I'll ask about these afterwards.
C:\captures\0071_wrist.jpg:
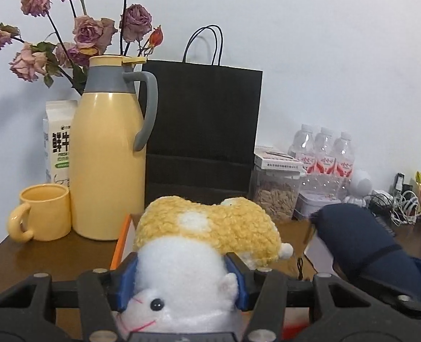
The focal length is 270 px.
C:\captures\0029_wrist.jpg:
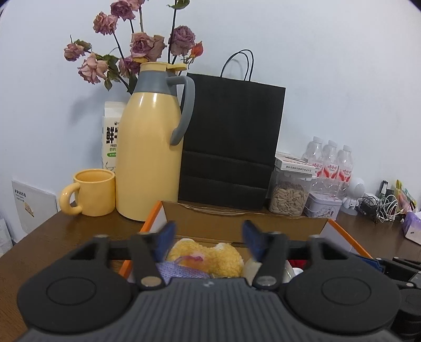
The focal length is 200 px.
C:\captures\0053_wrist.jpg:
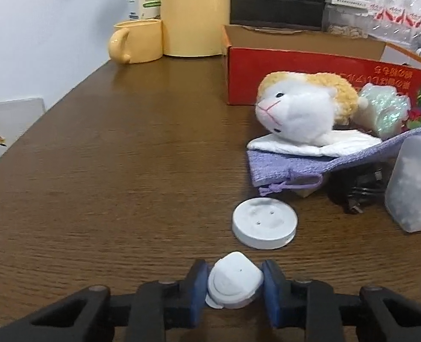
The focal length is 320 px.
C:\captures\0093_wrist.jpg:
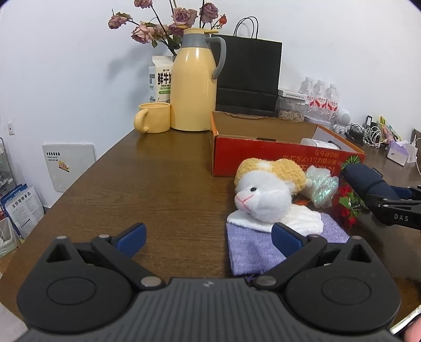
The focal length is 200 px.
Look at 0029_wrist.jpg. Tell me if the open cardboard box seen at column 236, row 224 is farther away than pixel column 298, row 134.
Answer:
no
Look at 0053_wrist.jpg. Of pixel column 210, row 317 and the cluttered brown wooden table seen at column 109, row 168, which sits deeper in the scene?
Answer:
That's the cluttered brown wooden table seen at column 109, row 168.
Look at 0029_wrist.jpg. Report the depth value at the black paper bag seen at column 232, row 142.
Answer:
That's 47.6 cm.
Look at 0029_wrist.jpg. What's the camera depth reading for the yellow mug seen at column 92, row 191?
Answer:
It's 33.5 cm away.
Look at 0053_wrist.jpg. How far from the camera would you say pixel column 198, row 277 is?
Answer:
Looks like 11.7 cm.
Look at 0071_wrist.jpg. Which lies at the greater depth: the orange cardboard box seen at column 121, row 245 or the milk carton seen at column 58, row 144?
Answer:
The milk carton is further away.
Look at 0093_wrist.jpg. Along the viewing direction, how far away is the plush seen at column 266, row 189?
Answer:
19.5 cm or so.
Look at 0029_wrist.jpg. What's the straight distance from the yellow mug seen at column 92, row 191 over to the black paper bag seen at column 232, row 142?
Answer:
33.7 cm
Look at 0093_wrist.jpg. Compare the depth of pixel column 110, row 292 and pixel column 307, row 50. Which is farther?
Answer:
I think pixel column 307, row 50.
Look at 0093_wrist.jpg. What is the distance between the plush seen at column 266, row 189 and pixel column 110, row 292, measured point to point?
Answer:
Just about 17.3 cm.
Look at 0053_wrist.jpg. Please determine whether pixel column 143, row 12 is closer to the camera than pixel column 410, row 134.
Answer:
no
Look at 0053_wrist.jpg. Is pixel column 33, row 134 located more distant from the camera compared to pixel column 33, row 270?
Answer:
yes
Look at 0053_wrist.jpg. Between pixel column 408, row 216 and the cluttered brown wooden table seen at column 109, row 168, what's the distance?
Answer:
It comes to 23.9 cm.
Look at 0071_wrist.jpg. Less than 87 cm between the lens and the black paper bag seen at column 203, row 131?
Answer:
yes
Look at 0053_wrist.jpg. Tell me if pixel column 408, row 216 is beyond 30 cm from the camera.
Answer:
no
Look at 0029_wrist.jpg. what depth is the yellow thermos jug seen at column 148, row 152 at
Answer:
The camera is 33.9 cm from the yellow thermos jug seen at column 148, row 152.
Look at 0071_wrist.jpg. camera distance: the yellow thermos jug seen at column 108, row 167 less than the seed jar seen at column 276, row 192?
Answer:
yes
